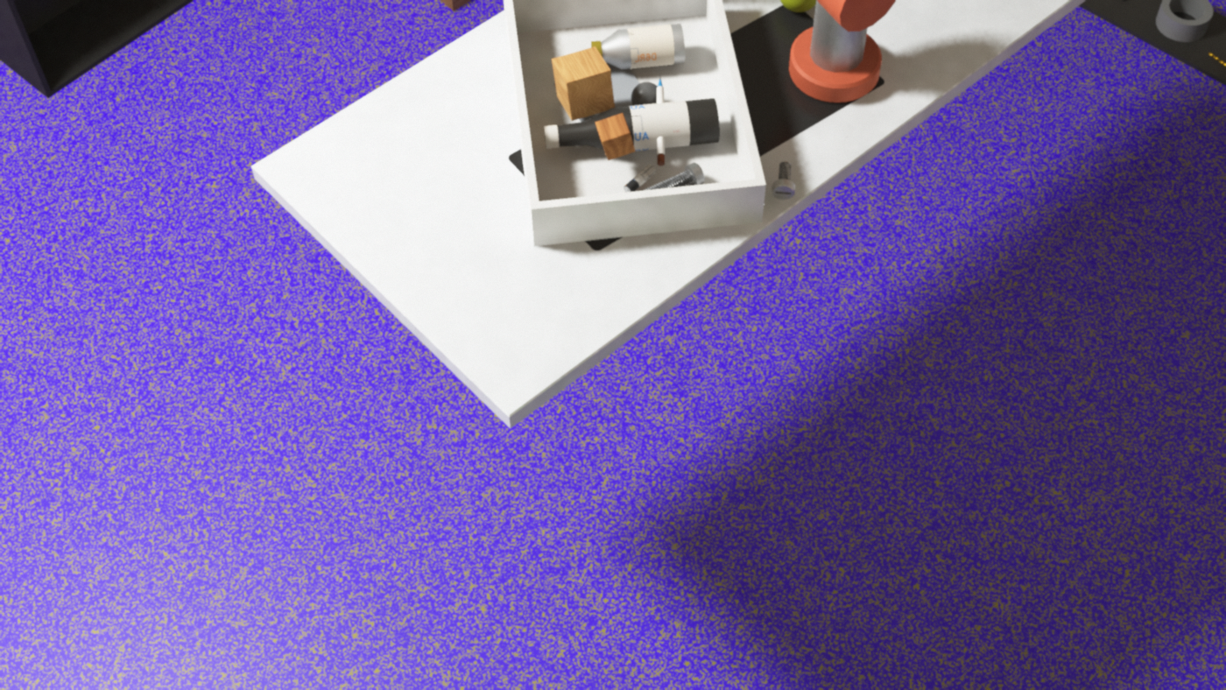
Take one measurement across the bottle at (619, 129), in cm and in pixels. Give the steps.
Actual size ≈ 23.1 cm
Edge pixels: (544, 137), (718, 120)
Apparent size = √((718 − 544)² + (137 − 120)²) = 175 px
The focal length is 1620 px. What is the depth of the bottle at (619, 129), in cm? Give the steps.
Depth = focal length × actual size ÷ apparent size = 1620 × 23.1 ÷ 175 = 213.8 cm
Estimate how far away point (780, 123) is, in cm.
222.4
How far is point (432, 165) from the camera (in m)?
2.19
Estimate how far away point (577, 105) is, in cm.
215.5
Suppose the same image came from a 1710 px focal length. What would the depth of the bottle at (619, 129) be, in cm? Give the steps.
Depth = focal length × actual size ÷ apparent size = 1710 × 23.1 ÷ 175 = 225.7 cm
